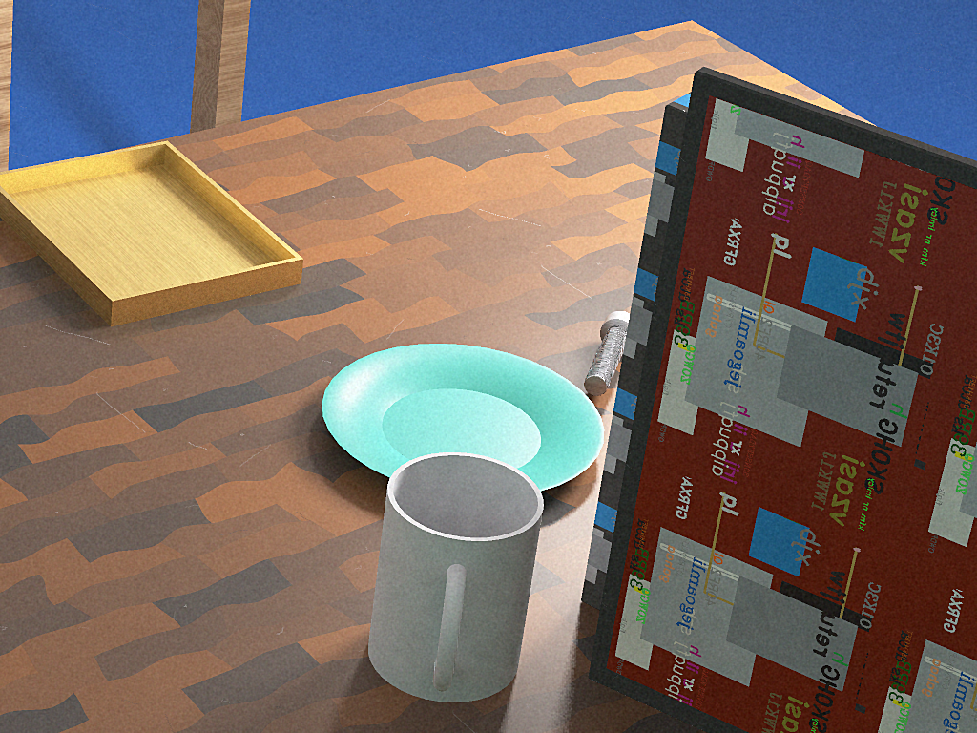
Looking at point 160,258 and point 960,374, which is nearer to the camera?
point 960,374

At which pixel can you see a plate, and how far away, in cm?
(463, 410), 167.6 cm

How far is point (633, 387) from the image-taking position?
1.440 metres

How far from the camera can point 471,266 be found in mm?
1848

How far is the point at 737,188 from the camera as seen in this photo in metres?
1.167

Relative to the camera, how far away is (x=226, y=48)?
3.410m

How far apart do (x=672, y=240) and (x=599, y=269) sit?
2.204 ft

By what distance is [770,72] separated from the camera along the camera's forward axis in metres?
2.199

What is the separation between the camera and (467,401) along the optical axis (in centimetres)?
168.6

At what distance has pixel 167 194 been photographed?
1879mm

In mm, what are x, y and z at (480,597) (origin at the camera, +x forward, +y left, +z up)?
(1393, 4, -122)

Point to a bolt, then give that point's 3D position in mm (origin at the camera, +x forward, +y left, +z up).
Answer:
(608,353), at (1728, -78, 8)

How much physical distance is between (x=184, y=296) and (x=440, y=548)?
430 mm

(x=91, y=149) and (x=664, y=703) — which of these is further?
(x=91, y=149)

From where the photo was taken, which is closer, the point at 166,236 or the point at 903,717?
the point at 903,717

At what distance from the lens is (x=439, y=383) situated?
1697 millimetres

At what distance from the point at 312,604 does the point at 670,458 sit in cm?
31.8

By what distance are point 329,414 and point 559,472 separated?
0.148 meters

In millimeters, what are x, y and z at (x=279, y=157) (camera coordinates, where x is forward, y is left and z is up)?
(1956, 155, 154)
